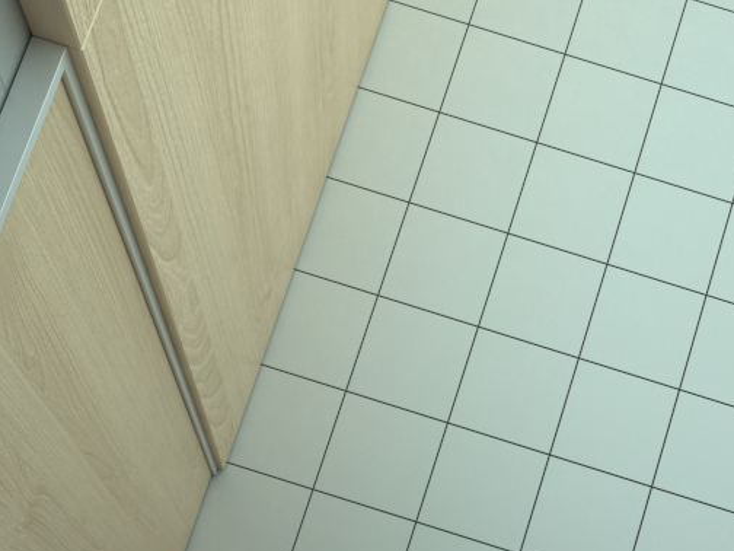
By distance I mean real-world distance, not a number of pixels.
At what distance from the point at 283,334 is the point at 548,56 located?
1264mm

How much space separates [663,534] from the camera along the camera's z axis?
362 cm

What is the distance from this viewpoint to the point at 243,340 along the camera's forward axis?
346cm

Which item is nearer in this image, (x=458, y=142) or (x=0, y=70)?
(x=0, y=70)

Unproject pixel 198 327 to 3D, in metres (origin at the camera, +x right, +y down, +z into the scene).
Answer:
(-0.38, 0.12, 2.90)

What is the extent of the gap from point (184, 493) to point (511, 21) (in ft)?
6.35

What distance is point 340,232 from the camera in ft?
13.2

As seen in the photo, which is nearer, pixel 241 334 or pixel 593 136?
pixel 241 334

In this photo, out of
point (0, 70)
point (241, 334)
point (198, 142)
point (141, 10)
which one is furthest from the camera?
point (241, 334)

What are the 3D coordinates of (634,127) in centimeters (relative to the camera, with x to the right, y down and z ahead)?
(85, -45, 418)

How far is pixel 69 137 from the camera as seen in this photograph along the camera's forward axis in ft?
6.37

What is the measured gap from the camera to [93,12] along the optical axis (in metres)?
1.85

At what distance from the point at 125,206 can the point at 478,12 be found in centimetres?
235

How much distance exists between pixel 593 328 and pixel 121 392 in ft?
5.96

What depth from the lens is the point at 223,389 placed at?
132 inches

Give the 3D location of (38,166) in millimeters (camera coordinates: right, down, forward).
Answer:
(-460, -142, 1852)

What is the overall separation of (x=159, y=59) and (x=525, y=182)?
209 centimetres

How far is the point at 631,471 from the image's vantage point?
3706mm

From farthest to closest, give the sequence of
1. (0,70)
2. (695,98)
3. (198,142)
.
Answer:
(695,98)
(198,142)
(0,70)

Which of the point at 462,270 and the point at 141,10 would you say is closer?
the point at 141,10

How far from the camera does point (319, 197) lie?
406 cm

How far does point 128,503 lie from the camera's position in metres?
2.80

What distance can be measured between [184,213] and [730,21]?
2462 millimetres
